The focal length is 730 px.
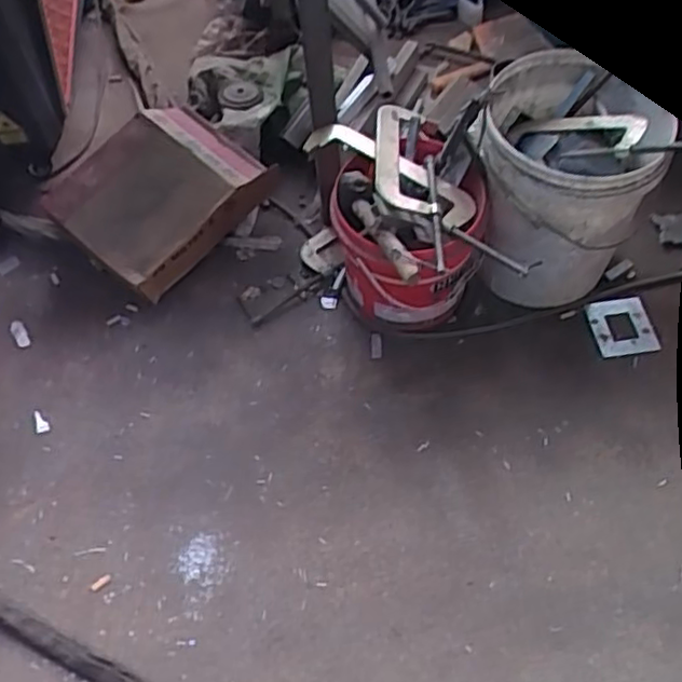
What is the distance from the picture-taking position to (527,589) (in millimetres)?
1188

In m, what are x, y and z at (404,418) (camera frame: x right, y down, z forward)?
(0.120, 0.146, 1.380)

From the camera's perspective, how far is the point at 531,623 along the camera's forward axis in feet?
3.806

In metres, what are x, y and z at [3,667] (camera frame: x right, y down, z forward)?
(-0.531, 0.514, 1.149)

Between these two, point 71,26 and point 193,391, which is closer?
point 193,391

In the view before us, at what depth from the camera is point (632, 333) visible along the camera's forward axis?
1.507m

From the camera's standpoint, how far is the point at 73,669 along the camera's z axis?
3.708 feet

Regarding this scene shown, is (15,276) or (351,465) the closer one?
(351,465)

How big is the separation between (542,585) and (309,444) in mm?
468

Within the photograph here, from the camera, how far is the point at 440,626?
115.7 centimetres

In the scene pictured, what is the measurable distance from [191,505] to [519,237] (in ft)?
2.517

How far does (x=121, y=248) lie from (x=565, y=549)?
1060mm

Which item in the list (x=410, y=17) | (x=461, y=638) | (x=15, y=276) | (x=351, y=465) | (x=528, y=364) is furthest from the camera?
(x=410, y=17)

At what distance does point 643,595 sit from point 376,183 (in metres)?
0.814

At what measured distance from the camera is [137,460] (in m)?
1.353

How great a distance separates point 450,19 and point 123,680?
2096 millimetres

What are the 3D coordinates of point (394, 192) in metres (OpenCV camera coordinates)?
(0.091, -0.254, 1.249)

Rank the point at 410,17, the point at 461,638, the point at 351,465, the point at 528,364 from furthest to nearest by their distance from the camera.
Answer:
1. the point at 410,17
2. the point at 528,364
3. the point at 351,465
4. the point at 461,638

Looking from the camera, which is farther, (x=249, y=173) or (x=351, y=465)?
(x=249, y=173)

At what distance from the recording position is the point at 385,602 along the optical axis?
118.2 centimetres

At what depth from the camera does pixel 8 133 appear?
1620 millimetres

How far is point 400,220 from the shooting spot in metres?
1.281

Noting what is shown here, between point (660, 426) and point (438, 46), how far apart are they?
4.875ft
